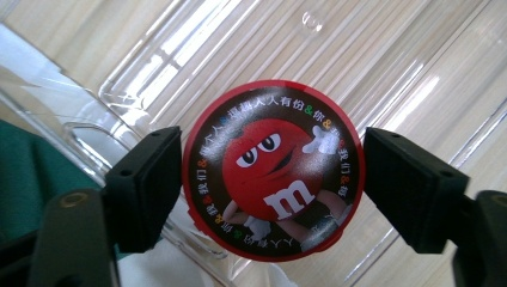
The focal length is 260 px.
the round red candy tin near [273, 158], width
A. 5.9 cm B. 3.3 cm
A.
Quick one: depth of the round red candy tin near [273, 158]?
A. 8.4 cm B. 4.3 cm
A.
